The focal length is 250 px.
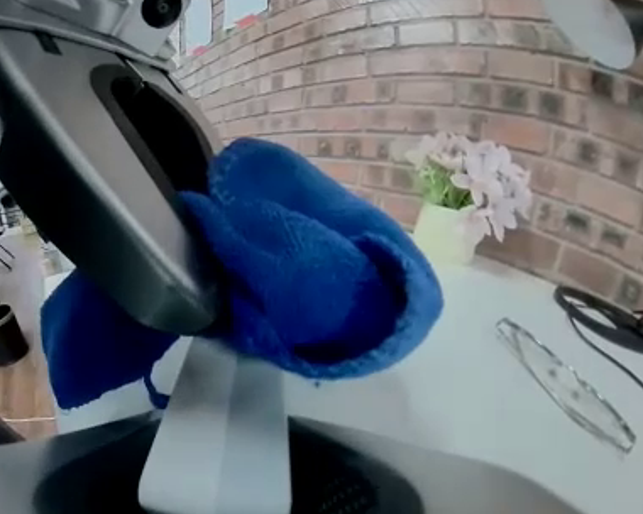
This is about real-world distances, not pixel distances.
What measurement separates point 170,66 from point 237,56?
83.6 cm

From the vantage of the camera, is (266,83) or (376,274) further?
(266,83)

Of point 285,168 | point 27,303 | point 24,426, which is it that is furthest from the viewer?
point 27,303

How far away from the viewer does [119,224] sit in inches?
2.02

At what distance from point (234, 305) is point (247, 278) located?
0.012 m

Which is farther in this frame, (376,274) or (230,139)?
(230,139)

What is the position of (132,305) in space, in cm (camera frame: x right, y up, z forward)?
(-5.6, -1.4, 6.1)

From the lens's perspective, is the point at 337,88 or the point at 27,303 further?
the point at 27,303

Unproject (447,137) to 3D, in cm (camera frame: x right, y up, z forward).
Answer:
(22.3, 20.1, 43.2)

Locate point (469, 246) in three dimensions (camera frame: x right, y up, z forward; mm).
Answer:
(227, 19, 394)

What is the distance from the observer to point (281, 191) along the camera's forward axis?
0.289ft

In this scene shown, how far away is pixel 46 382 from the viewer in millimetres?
605

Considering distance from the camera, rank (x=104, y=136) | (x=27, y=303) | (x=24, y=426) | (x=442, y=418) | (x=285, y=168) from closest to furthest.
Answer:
(x=104, y=136) → (x=285, y=168) → (x=442, y=418) → (x=24, y=426) → (x=27, y=303)

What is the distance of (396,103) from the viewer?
0.518 m

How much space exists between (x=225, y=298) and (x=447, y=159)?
44.4 cm

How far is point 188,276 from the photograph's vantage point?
6.3cm

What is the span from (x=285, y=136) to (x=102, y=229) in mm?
722

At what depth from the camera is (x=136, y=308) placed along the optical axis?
6.2 centimetres

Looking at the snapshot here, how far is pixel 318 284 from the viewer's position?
0.068m

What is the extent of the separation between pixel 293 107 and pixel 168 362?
70.8cm

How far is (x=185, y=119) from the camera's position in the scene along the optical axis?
105 mm

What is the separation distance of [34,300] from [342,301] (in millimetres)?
2261

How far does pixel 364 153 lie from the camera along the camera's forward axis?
58.5 cm
